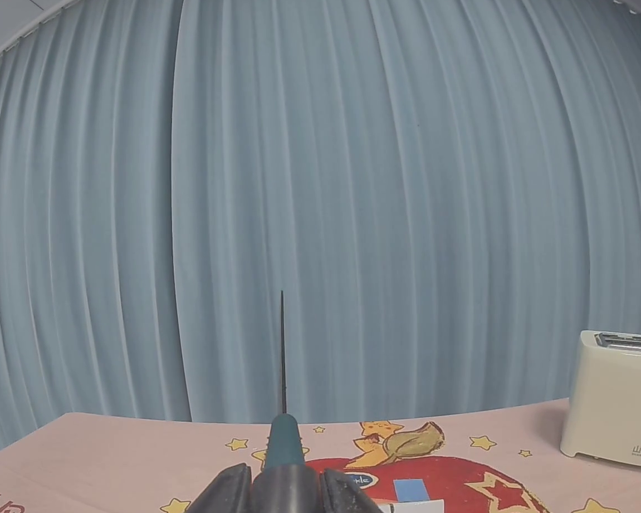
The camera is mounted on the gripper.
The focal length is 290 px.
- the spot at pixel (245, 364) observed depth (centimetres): 92.1
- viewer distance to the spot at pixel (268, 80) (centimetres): 99.6
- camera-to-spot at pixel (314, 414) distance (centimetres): 92.2
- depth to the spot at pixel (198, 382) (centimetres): 89.3
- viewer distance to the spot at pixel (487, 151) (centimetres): 94.8
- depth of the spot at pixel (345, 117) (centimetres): 97.2
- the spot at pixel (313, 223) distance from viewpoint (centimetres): 96.6
